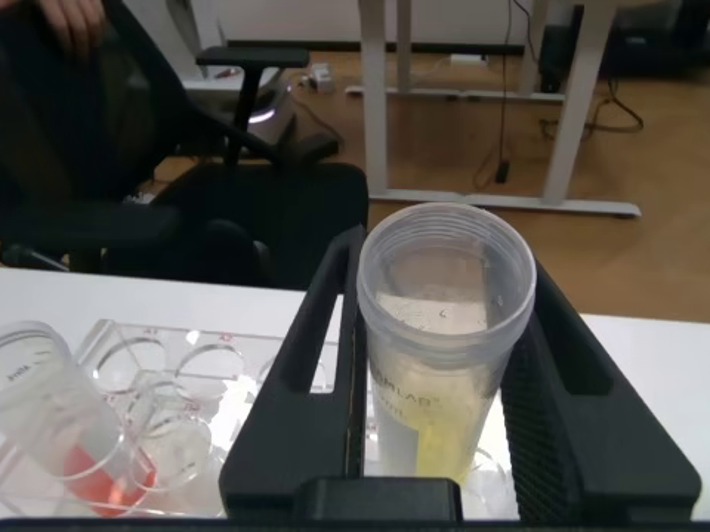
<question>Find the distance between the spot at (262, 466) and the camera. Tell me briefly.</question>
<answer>I'd say 7.5 centimetres.</answer>
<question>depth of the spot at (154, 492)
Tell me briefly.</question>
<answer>Estimated at 22.1 centimetres.</answer>
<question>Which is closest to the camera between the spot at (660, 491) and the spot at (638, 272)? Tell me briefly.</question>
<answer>It's the spot at (660, 491).</answer>
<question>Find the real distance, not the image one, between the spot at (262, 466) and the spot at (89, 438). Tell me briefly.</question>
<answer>About 13.3 centimetres, straight-line.</answer>
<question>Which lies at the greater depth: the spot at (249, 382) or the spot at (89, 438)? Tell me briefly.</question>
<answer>The spot at (249, 382) is more distant.</answer>
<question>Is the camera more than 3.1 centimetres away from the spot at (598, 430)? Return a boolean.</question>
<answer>true</answer>
